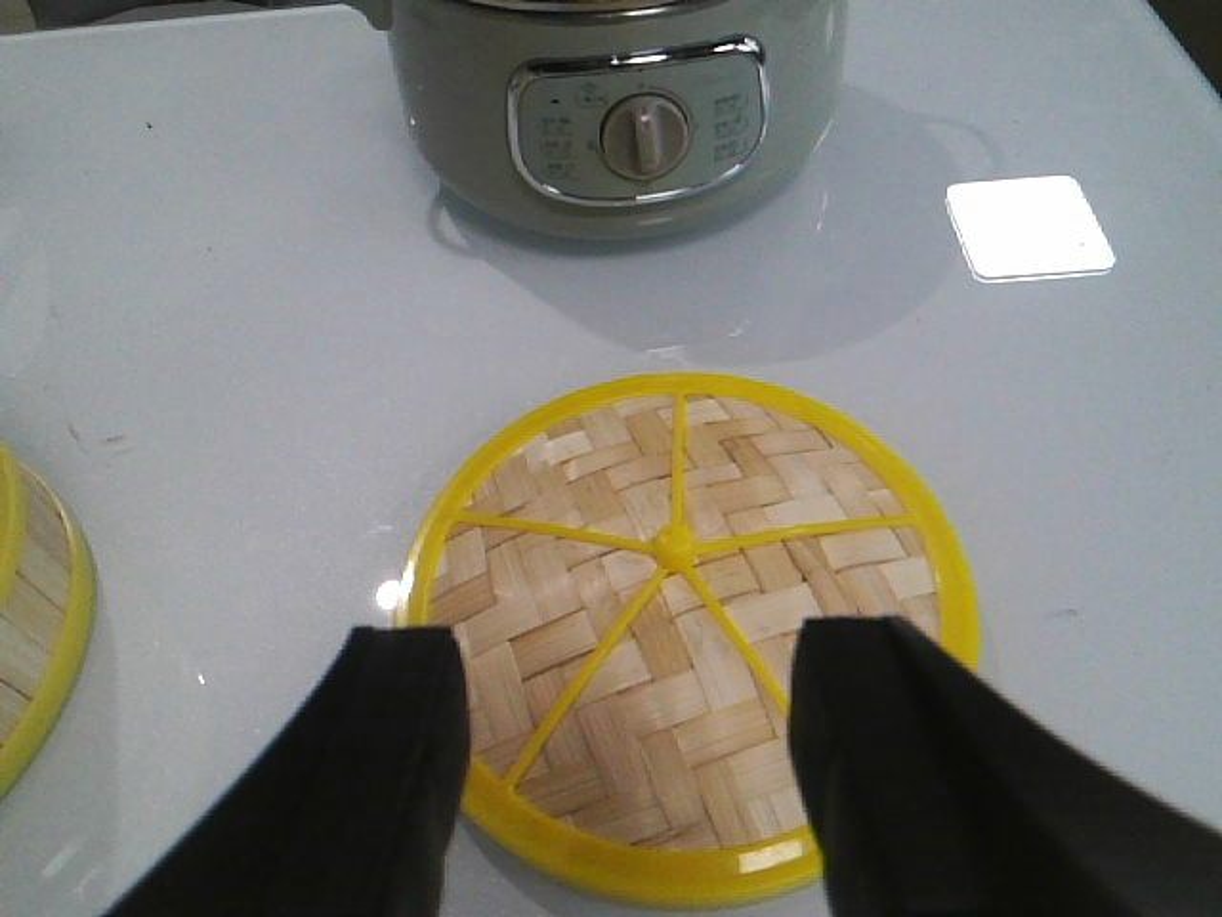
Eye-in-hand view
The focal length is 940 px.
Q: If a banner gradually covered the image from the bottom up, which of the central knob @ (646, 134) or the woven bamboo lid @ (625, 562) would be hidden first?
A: the woven bamboo lid
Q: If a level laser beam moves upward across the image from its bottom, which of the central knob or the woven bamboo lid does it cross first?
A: the woven bamboo lid
